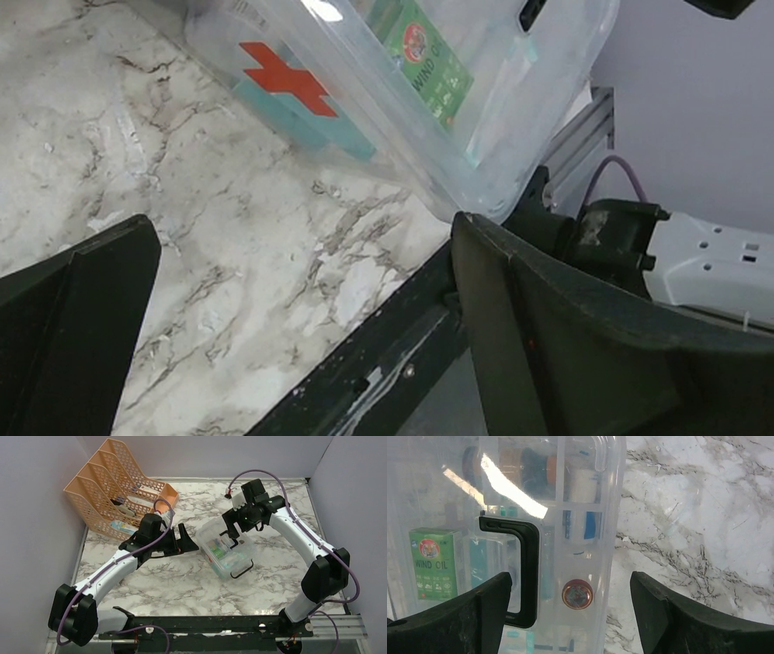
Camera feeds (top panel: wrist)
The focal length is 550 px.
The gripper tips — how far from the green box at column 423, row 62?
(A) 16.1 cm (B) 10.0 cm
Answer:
(B) 10.0 cm
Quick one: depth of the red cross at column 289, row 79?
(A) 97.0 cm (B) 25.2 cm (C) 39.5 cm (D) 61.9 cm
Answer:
(B) 25.2 cm
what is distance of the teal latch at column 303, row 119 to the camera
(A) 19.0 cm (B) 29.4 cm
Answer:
(B) 29.4 cm
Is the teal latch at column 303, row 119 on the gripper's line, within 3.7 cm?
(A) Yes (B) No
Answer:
(B) No
